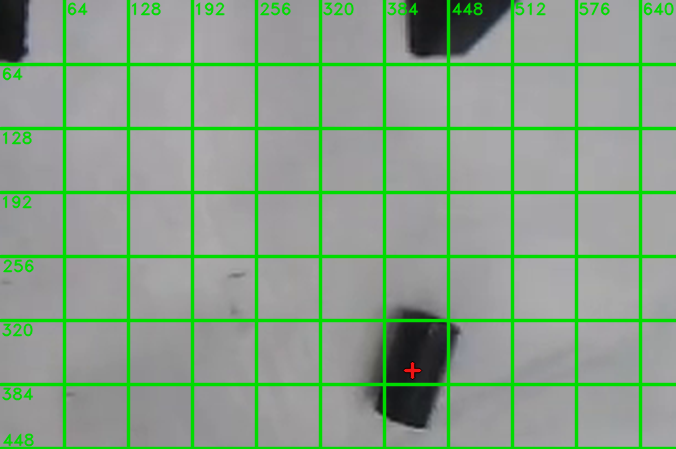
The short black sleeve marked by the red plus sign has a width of 20 mm.
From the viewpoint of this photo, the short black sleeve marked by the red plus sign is 338 mm away.
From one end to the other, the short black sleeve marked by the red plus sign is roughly 35 mm.
